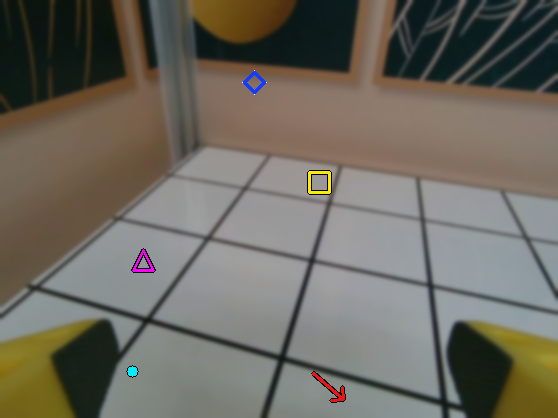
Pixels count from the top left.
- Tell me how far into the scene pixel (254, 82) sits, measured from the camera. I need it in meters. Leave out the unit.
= 0.481
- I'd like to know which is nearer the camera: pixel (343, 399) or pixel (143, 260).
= pixel (343, 399)
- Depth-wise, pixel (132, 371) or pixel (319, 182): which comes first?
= pixel (132, 371)
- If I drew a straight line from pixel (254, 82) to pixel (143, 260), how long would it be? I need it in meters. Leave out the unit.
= 0.301
